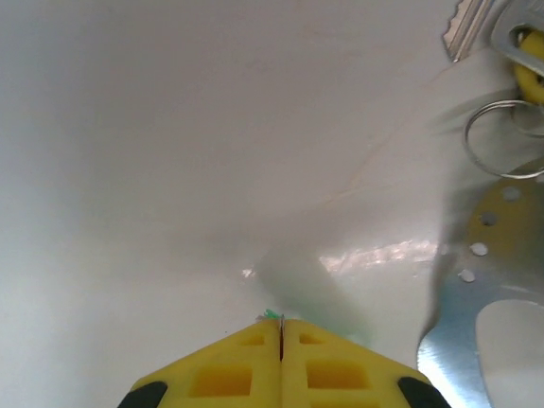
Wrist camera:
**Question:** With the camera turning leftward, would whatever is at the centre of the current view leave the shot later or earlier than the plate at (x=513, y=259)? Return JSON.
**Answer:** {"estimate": "later"}

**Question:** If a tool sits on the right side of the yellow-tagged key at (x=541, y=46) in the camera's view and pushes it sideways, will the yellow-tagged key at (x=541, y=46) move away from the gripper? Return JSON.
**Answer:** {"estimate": "no"}

